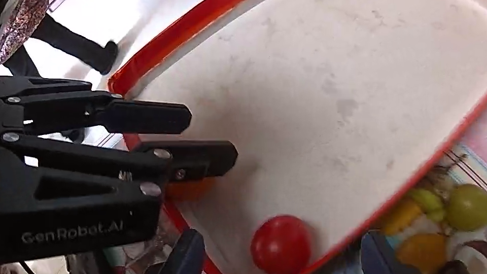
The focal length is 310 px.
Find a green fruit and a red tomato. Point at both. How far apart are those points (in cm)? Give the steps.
Green fruit: pixel (468, 207), depth ≈ 14.0 cm
Red tomato: pixel (282, 243), depth ≈ 14.5 cm
Offset in the image plane ≈ 9.8 cm
Depth offset = 14.5 − 14.0 = 0.5 cm
Distance = √(offset in the image plane² + depth offset²) = √(9.8² + 0.5²) = 9.8 cm
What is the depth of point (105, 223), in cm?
7.9
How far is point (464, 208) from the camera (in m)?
0.141
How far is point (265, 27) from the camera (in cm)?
24.1
